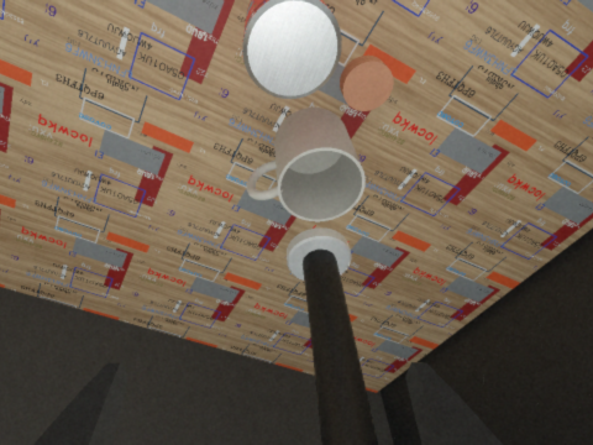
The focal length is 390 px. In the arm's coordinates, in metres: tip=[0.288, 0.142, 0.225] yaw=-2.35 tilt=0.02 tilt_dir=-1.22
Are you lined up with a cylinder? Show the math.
Cylinder: pixel (366, 83)
Going straight down, the gripper lands at: (261, 88)
Error right in the picture ≈ 0.106 m
Error up in the picture ≈ -0.026 m
Picture right, in the arm's axes = (cos(yaw), sin(yaw)) = (cos(-2.35), sin(-2.35)) = (-0.703, -0.711)
Picture up, in the arm's axes = (-sin(yaw), cos(yaw)) = (0.711, -0.703)
Move = error right × picture right + error up × picture up = 0.106 × (-0.703, -0.711) + (-0.026) × (0.711, -0.703) = (-0.093, -0.057) m
New position = tip + move = (0.288, 0.142) + (-0.093, -0.057) = (0.195, 0.085) m
Length of the move = √((-0.093)² + (-0.057)²) = 0.109 m
Lined up (within 0.02 m)? 0.109 ≥ 0.02, so no
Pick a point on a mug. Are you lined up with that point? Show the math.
Mug: pixel (315, 173)
Going straight down, the gripper lands at: (261, 88)
Error right in the picture ≈ 0.066 m
Error up in the picture ≈ -0.139 m
Picture right, in the arm's axes = (cos(yaw), sin(yaw)) = (cos(-2.35), sin(-2.35)) = (-0.703, -0.711)
Picture up, in the arm's axes = (-sin(yaw), cos(yaw)) = (0.711, -0.703)
Move = error right × picture right + error up × picture up = 0.066 × (-0.703, -0.711) + (-0.139) × (0.711, -0.703) = (-0.145, 0.051) m
New position = tip + move = (0.288, 0.142) + (-0.145, 0.051) = (0.143, 0.193) m
Length of the move = √((-0.145)² + 0.051²) = 0.154 m
Lined up (within 0.02 m)? 0.154 ≥ 0.02, so no
